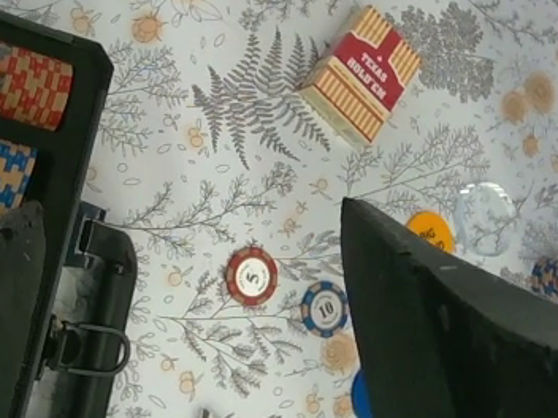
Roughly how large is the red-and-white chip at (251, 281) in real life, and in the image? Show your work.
True size ~ 3.9 cm
Endpoints: (251, 247), (251, 304)
Size in pixels = 304 - 247 = 57 px
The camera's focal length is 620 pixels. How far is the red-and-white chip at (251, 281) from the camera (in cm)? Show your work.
Depth = focal length * true size / size in pixels = 620 * 3.9 / 57 = 42.4 cm
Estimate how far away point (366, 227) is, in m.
0.12
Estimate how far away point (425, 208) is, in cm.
50.5
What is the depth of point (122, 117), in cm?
41.0
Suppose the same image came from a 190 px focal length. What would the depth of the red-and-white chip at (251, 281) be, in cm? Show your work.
Depth = focal length * true size / size in pixels = 190 * 3.9 / 57 = 13.0 cm
